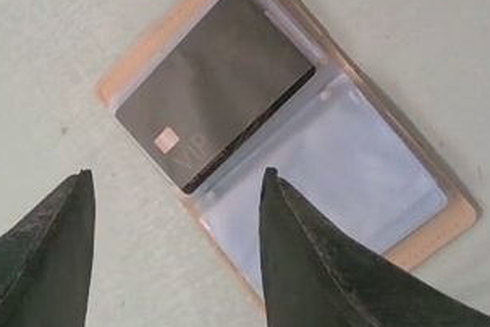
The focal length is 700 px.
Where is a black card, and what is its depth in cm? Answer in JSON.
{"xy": [235, 68], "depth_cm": 31.5}
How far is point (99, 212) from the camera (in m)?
0.361
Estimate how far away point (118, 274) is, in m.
0.357
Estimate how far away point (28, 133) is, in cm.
37.7
